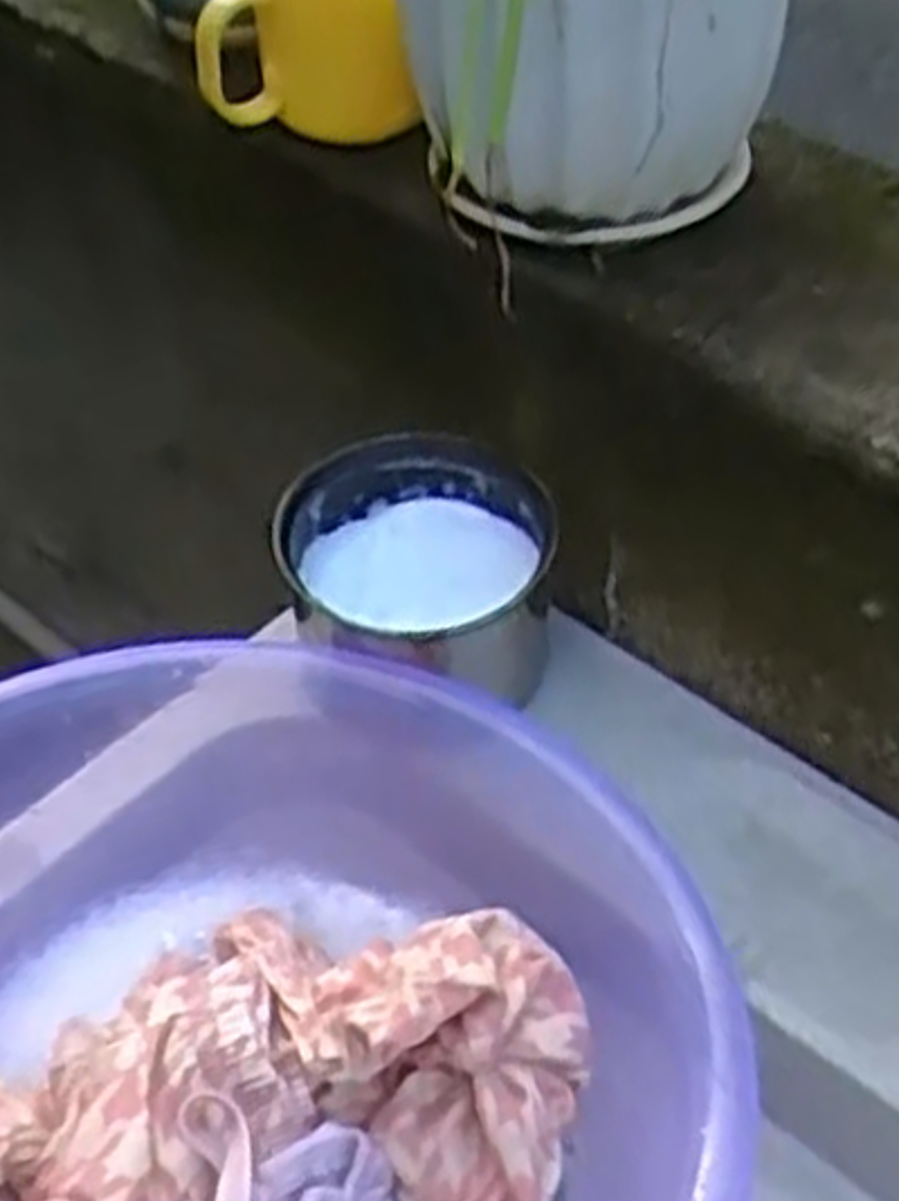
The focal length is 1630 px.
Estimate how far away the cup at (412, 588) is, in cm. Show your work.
Endpoints: (269, 541), (557, 541)
Actual size ≈ 11.4 cm
Size in the image = 557 - 269 = 288 px
Depth = focal length * actual size / size in the image = 1630 * 11.4 / 288 = 64.5 cm
